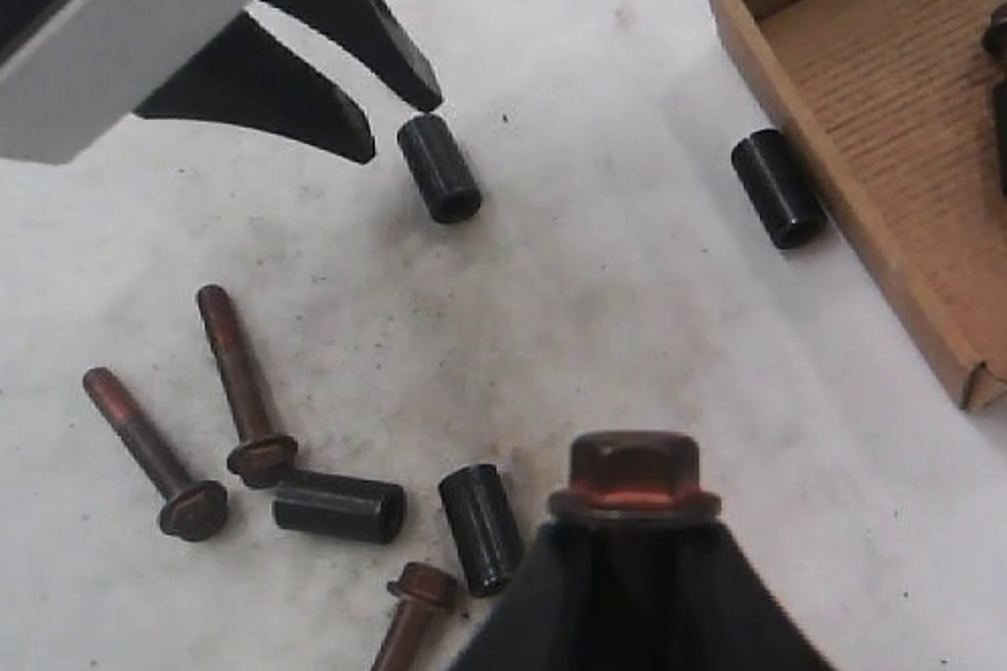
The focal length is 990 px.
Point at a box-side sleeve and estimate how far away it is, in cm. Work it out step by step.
Pixel: (777, 189)
Edges: (750, 133), (807, 241)
Size in the image = √((807 − 750)² + (241 − 133)²) = 122 px
Actual size ≈ 3.8 cm
Depth = focal length × actual size / size in the image = 990 × 3.8 / 122 = 30.8 cm
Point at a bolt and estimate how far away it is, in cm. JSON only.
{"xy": [635, 479], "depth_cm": 11.1}
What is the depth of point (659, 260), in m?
0.314
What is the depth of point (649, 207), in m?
0.322
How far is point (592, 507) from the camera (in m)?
0.109
